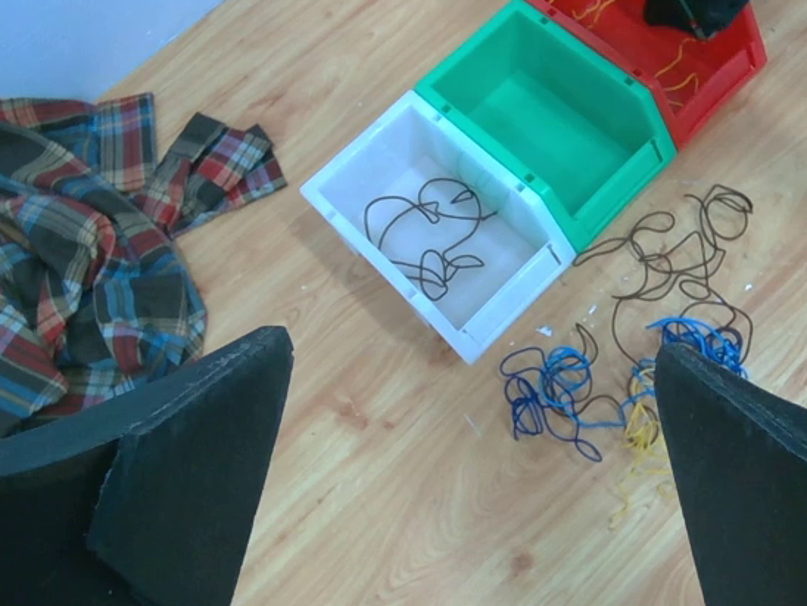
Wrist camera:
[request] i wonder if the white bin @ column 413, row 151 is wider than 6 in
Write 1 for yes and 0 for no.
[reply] 0
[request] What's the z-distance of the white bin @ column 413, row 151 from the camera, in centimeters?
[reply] Around 55 cm
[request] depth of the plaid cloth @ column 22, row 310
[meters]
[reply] Around 0.51 m
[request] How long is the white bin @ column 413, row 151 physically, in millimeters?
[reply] Around 184 mm
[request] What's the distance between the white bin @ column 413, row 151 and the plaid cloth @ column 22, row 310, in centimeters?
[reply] Around 34 cm
